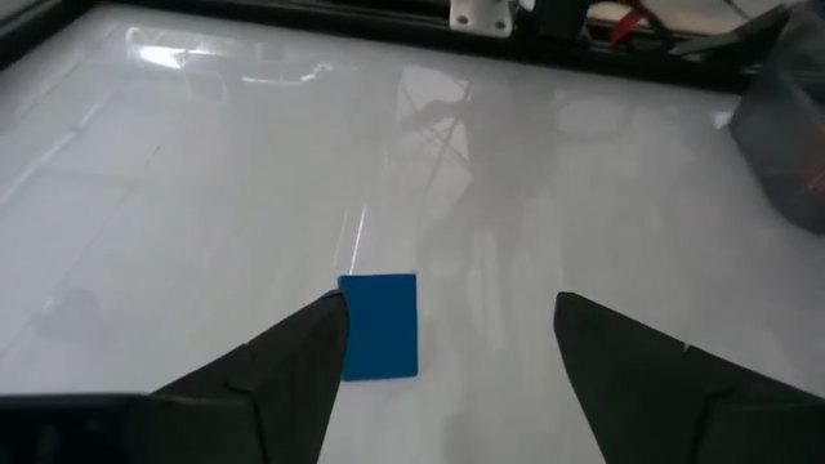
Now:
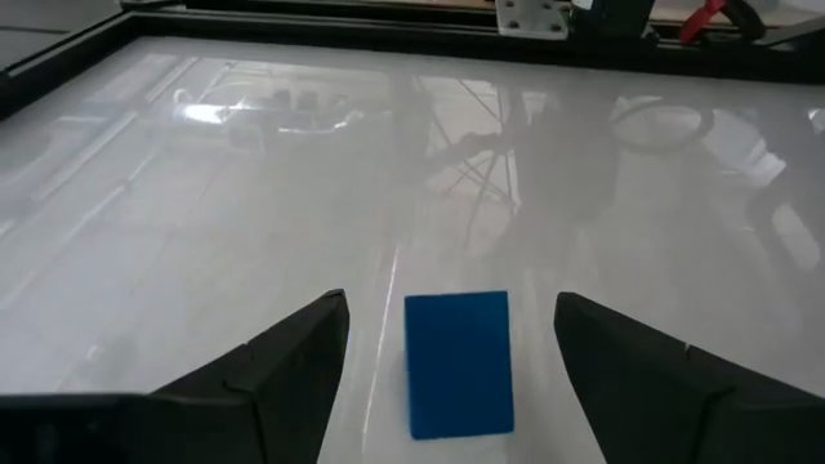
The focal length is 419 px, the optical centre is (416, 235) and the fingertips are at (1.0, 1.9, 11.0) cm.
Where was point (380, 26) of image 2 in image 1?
[337, 12]
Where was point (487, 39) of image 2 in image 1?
[438, 32]
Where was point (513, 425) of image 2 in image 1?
[417, 370]
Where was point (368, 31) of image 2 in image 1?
[324, 16]
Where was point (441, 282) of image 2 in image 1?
[404, 241]
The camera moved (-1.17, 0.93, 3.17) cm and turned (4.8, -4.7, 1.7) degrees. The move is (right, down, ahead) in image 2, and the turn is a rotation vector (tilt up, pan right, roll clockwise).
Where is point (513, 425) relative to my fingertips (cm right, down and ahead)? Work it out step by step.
Same point in image 1: (417, 370)
Lens distortion: small
Corrected for the turn = (417, 370) rotated by (-4.8, 4.7, -1.7) degrees = (457, 410)
Disparity in x = 457 − 513 = -56 px
Pixels from centre = 457 − 416 = 41 px
Depth = (focal length × move right − pixels from centre × move ahead) ÷ disparity = (419 × (-1.17) − 41 × 3.17) ÷ (-56) = (-490.23 − 129.97) ÷ (-56) = -620.2 ÷ (-56) = 11.1 cm
Right of the camera = (x − centre x) × depth ÷ focal length = (513 − 416) × 11.1 ÷ 419 = 2.6 cm
Down from the camera = (y − centre y) × depth ÷ focal length = (425 − 235) × 11.1 ÷ 419 = 5.0 cm
From the fingertips = (right, down, depth) − fingertips = (2.6, 5.0, 11.1) − (1.0, 1.9, 11.0) = (1.6, 3.1, 0.1) cm
If I closed now, would that point be between the fingertips? no
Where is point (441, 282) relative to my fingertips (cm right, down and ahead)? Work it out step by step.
Same point in image 1: (404, 241)
Lens distortion: small
Corrected for the turn = (404, 241) rotated by (-4.8, 4.7, -1.7) degrees = (439, 276)
Disparity in y = 276 − 282 = -6 px, too small to triangulate
Depth ≈ 15.8 cm
Right of the camera = (x − centre x) × depth ÷ focal length = (441 − 416) × 15.8 ÷ 419 = 0.9 cm
Down from the camera = (y − centre y) × depth ÷ focal length = (282 − 235) × 15.8 ÷ 419 = 1.8 cm
From the fingertips = (right, down, depth) − fingertips = (0.9, 1.8, 15.8) − (1.0, 1.9, 11.0) = (-0.1, -0.1, 4.8) cm
If I closed now, would that point be between the fingertips? no
